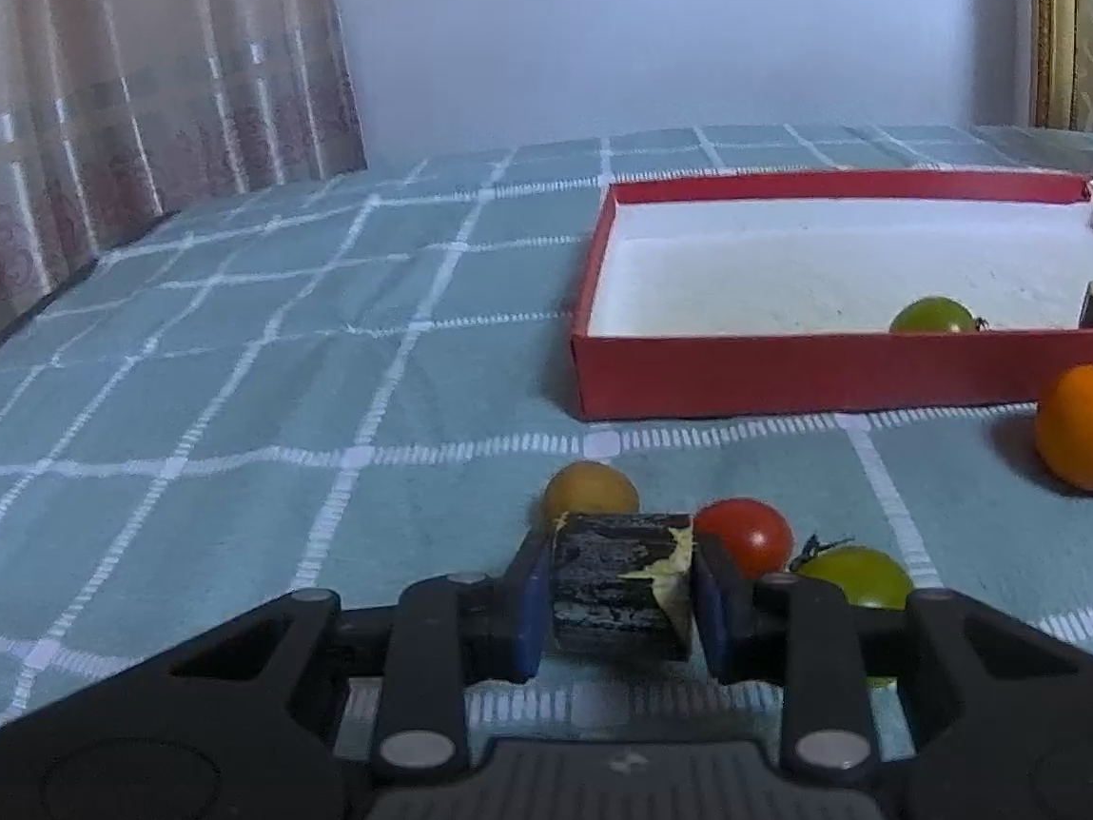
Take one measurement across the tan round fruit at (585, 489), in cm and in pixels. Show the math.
Actual size ≈ 2.5 cm
Edges: (543, 495), (632, 483)
Size in pixels = √((632 − 543)² + (495 − 483)²) = 90 px
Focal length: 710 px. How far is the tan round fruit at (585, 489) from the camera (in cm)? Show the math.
Depth = focal length × actual size / size in pixels = 710 × 2.5 / 90 = 19.7 cm
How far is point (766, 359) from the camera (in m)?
0.23
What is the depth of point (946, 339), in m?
0.22
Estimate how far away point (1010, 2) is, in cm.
89.6
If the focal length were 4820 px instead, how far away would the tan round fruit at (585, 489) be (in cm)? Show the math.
Depth = focal length × actual size / size in pixels = 4820 × 2.5 / 90 = 133.9 cm
